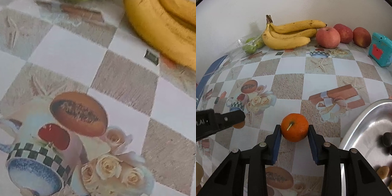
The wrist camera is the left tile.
Q1. Which is at a greater distance from the camera, the surface at (106, 136) or the surface at (0, 178)?
A1. the surface at (106, 136)

Q2. What distance is there between the surface at (95, 15) and the surface at (58, 129)? Measure in inches.
A2. 7.0 in

Q3. Need to know if the surface at (95, 15) is further from the camera than the surface at (58, 129). Return a boolean.
A3. true

Q4. Going by depth from the camera, is the surface at (129, 4) the nearer one relative to the surface at (99, 130)? Return a boolean.
A4. false

Q5. Guess how far the surface at (131, 56) is from the lens. Measure in inches.
A5. 9.9 in

Q6. Taking depth into account, what's the distance between the surface at (129, 4) and the surface at (131, 56)? Measure in inches.
A6. 3.1 in

